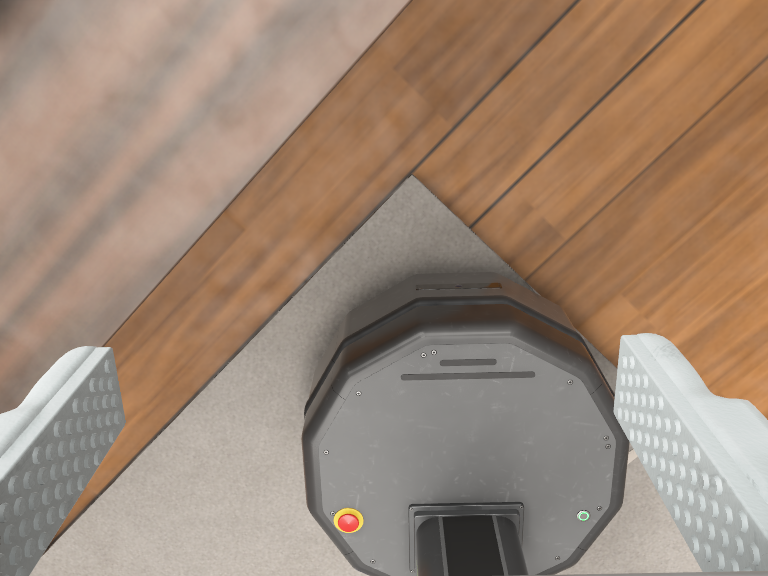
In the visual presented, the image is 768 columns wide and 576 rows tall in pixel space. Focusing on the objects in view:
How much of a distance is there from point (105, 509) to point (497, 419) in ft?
2.783

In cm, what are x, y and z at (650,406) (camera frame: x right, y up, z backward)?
(5.1, -2.3, -13.9)

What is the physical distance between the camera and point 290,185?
4.018 feet

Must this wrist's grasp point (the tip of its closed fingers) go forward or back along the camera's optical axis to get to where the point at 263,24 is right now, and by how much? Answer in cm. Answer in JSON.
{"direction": "forward", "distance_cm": 25.1}

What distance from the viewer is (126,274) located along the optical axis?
0.468m

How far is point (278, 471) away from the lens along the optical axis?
1415 mm

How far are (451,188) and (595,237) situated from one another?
26.7cm

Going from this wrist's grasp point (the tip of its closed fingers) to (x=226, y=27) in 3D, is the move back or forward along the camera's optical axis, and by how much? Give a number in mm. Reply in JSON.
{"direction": "forward", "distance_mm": 252}

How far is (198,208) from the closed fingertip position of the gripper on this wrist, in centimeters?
31.9

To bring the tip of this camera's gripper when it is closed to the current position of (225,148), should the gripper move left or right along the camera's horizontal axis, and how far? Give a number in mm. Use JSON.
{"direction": "left", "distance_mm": 92}

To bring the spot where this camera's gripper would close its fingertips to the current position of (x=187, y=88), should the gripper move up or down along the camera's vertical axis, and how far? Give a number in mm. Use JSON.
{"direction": "up", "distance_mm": 138}

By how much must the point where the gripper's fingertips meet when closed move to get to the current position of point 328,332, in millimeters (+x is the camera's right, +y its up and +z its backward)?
(-96, -60, -1145)

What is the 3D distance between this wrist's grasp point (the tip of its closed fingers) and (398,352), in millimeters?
892

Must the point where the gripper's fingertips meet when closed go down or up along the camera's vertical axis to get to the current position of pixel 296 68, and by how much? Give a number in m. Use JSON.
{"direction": "up", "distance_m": 0.149}

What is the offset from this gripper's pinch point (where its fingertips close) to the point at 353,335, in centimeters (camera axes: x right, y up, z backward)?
(-4.4, -5.5, -98.4)

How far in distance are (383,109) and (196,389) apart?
62.6cm

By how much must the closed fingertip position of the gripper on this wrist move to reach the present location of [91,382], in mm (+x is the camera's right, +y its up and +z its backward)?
(-56, 1, 15)

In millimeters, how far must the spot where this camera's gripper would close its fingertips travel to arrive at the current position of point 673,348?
65

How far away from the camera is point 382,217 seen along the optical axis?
123.0 cm

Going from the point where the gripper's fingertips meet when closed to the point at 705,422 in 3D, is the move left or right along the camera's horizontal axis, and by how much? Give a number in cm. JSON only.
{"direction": "right", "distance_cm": 5.9}
